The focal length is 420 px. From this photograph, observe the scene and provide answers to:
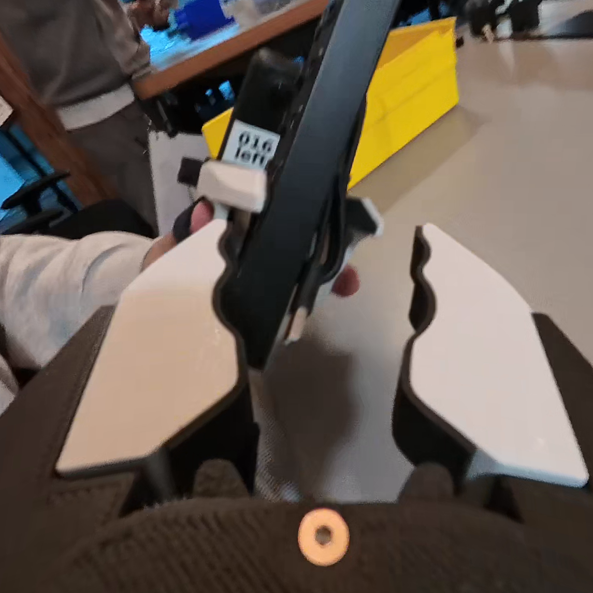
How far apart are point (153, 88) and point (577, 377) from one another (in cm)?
81.5

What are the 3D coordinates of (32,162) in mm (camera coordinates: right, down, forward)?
(-973, -509, 1583)

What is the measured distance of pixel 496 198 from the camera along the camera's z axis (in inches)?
13.76

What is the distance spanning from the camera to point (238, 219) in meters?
0.19

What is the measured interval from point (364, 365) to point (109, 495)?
0.758 ft

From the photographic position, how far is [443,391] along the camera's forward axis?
0.244ft

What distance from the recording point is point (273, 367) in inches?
12.57

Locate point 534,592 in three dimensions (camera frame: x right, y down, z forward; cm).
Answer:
(2.7, 3.2, 4.9)

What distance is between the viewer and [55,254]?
0.38 metres

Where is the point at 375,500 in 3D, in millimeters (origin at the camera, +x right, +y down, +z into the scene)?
(41, 100, 221)

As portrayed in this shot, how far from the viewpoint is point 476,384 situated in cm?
7.5

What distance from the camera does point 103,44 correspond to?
973 mm

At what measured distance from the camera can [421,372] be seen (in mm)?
78

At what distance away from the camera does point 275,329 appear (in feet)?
0.55
